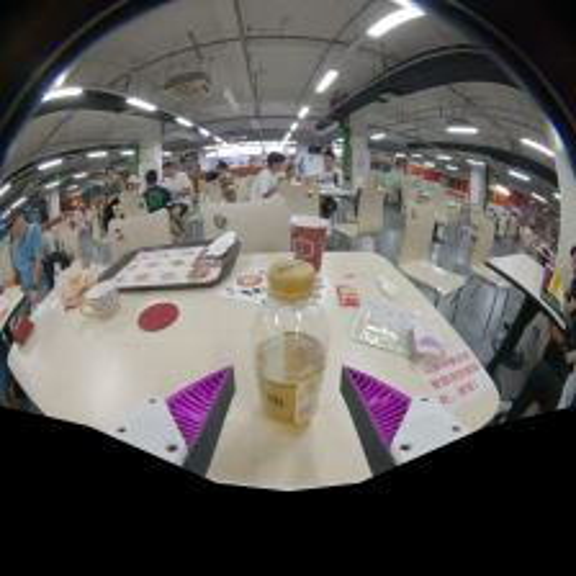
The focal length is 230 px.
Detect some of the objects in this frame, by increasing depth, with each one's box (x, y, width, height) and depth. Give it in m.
1. plastic bottle: [252, 260, 77, 169], 0.142 m
2. clear plastic packet: [350, 301, 69, 56], 0.363 m
3. dark red round coaster: [139, 303, 41, 29], 0.371 m
4. red sauce packet: [337, 285, 23, 21], 0.446 m
5. red paper cup: [291, 216, 38, 57], 0.474 m
6. crumpled white napkin: [206, 231, 31, 26], 0.618 m
7. beige chair: [108, 208, 64, 54], 0.782 m
8. beige chair: [203, 195, 88, 60], 0.885 m
9. beige chair: [399, 201, 66, 105], 1.266 m
10. beige chair: [278, 183, 41, 33], 1.693 m
11. beige chair: [332, 188, 51, 64], 1.801 m
12. beige chair: [113, 195, 36, 24], 1.803 m

